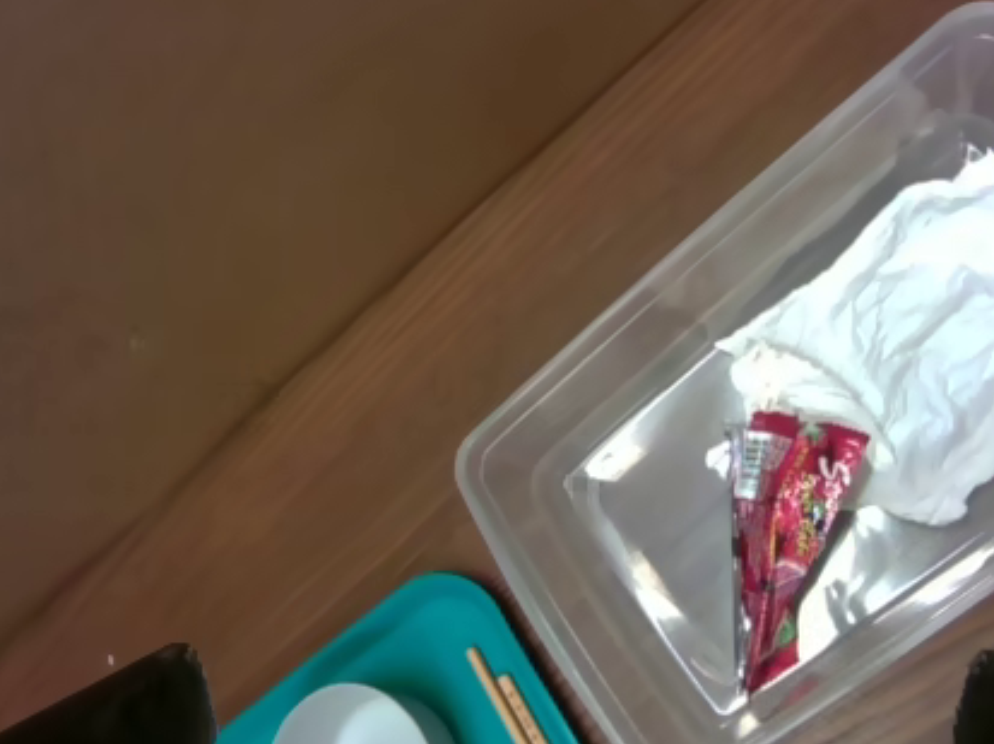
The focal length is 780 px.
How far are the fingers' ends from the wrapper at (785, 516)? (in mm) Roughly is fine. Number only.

283

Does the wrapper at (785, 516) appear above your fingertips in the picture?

yes

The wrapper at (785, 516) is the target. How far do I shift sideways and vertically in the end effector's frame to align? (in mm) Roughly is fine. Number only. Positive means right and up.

(93, -126)

